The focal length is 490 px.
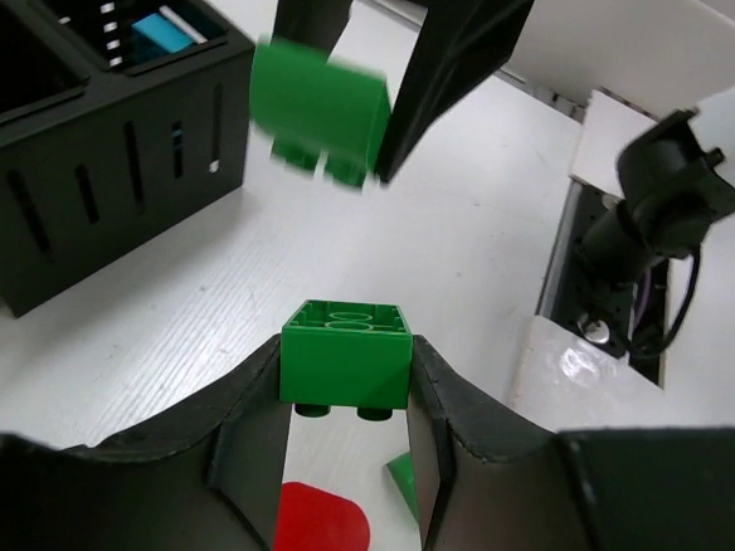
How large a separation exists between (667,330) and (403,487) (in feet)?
1.03

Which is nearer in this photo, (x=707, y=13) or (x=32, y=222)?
(x=32, y=222)

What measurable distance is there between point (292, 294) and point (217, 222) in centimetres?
8.4

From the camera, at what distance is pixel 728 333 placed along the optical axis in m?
0.48

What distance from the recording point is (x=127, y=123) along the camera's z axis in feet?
0.87

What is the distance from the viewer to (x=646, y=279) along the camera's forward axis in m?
0.48

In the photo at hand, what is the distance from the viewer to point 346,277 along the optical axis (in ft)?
1.28

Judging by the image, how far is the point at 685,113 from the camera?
0.36 metres

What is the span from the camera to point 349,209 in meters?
0.43

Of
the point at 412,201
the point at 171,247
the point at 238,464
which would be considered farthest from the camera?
the point at 412,201

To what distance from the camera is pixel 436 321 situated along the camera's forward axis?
0.39 m

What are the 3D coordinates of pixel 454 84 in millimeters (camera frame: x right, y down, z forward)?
(29, -63, 164)

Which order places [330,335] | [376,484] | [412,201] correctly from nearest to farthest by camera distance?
[330,335], [376,484], [412,201]

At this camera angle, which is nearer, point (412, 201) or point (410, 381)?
point (410, 381)

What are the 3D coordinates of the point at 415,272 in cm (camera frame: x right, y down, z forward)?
(4.0, -0.2, 41.1)

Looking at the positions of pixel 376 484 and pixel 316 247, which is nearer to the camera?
pixel 376 484

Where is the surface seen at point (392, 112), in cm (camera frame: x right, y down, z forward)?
(0.7, -4.7, 14.2)

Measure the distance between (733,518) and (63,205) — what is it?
308 mm

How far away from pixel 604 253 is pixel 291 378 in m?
0.40

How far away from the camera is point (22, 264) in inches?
10.76

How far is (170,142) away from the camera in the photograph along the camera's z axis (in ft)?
0.99

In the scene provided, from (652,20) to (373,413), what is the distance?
654 millimetres

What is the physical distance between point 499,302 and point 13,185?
1.130 ft
